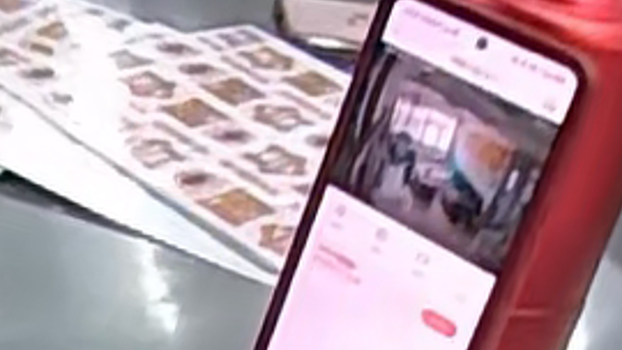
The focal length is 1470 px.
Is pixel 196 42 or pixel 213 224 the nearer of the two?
pixel 213 224

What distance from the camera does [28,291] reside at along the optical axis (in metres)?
0.60

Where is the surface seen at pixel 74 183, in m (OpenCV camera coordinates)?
(-0.109, 0.003, 0.677)

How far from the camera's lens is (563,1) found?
1.706ft

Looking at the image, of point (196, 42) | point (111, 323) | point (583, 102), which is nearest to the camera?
point (583, 102)

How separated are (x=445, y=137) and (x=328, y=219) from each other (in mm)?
52

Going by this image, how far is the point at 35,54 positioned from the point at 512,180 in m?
0.39

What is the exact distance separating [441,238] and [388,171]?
29 millimetres

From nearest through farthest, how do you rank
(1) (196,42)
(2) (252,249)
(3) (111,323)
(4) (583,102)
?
(4) (583,102), (3) (111,323), (2) (252,249), (1) (196,42)

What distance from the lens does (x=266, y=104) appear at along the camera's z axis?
0.80 meters

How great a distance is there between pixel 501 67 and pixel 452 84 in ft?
0.06

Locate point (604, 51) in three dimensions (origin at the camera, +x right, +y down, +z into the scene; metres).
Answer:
(0.099, -0.041, 0.512)

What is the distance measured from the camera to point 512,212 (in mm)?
481

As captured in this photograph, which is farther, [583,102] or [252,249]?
[252,249]

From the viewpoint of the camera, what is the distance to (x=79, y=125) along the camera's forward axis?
2.399 ft

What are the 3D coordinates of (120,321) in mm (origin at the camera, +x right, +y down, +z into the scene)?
(-78, 60, 602)

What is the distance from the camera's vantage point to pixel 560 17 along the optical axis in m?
0.51

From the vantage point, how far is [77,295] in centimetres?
61.2

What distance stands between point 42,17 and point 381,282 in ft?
1.31

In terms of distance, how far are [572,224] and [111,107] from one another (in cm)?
30.9

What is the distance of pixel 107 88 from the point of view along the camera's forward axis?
2.553 ft

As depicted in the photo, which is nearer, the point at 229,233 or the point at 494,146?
the point at 494,146

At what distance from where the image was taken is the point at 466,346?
0.49 metres
